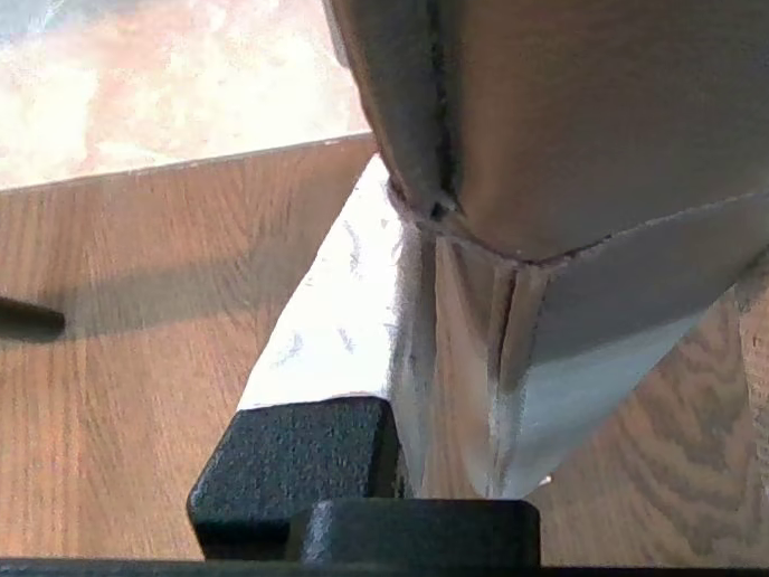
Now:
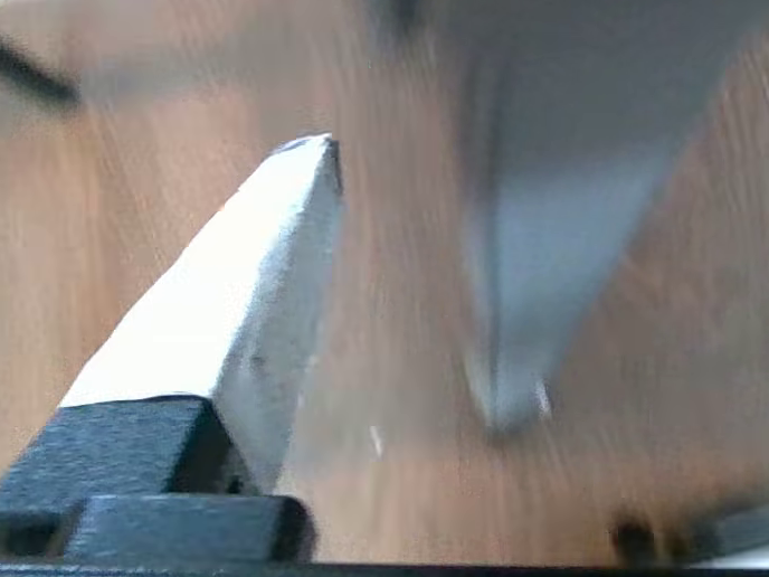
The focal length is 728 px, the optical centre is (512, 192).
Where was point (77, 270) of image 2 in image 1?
[54, 534]
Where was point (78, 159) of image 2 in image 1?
[62, 391]
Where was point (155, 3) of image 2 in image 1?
[158, 198]
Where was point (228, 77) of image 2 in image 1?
[237, 289]
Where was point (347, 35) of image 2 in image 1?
hidden
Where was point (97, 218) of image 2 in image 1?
[81, 467]
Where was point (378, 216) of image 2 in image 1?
hidden
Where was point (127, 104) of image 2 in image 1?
[122, 322]
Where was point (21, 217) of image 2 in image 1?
out of view
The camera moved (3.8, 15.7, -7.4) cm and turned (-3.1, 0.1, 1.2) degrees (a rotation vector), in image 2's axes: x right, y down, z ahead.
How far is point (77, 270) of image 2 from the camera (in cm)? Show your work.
Same point in image 1: (54, 534)
Lens distortion: small
With the camera's turn undone = (54, 534) rotated by (3.1, -0.1, -1.2) degrees = (70, 497)
Shift in y = 497 - 270 = 227 px
Pixels from centre = 497 - 192 = 305 px
Depth = (focal length · move down - pixels from centre · move ahead) / shift = (728 · 15.7 - 305 · (-7.4)) / 227 = (11429.6 - (-2257)) / 227 = 13686.6 / 227 = 60.3 cm
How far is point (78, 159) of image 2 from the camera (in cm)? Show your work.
Same point in image 1: (62, 391)
Lens distortion: small
With the camera's turn undone = (62, 391) rotated by (3.1, -0.1, -1.2) degrees = (70, 359)
Shift in y = 359 - 159 = 200 px
Pixels from centre = 359 - 192 = 167 px
Depth = (focal length · move down - pixels from centre · move ahead) / shift = (728 · 15.7 - 167 · (-7.4)) / 200 = (11429.6 - (-1235.8)) / 200 = 12665.4 / 200 = 63.3 cm
